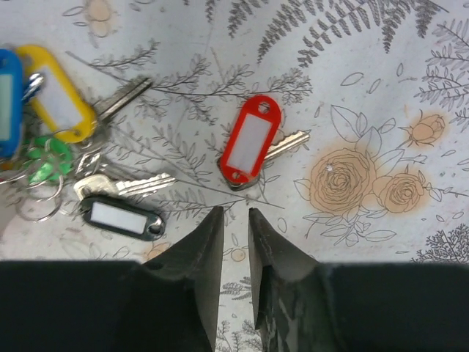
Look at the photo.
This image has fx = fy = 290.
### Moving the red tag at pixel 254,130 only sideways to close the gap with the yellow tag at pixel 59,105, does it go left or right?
Left

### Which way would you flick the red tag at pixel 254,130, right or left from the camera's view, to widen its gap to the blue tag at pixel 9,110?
Right

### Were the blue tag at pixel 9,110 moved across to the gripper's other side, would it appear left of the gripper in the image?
No

